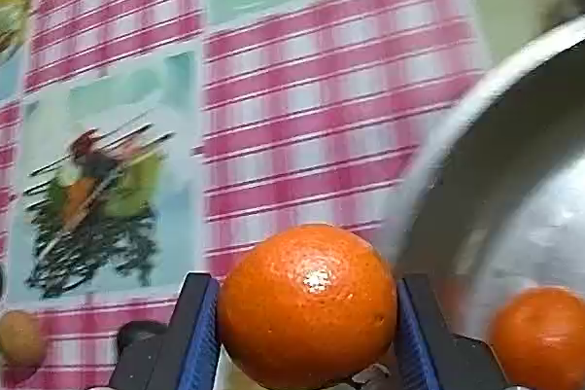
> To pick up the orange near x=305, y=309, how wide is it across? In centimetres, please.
3
